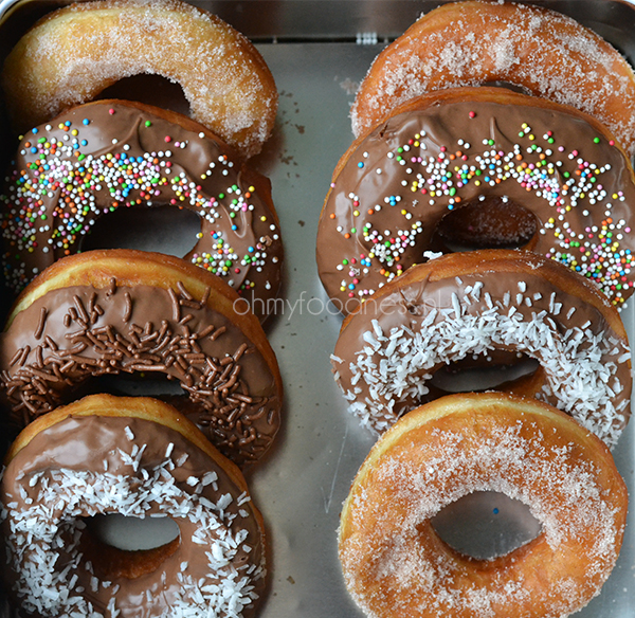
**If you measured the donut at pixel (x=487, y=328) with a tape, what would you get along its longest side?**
88 millimeters.

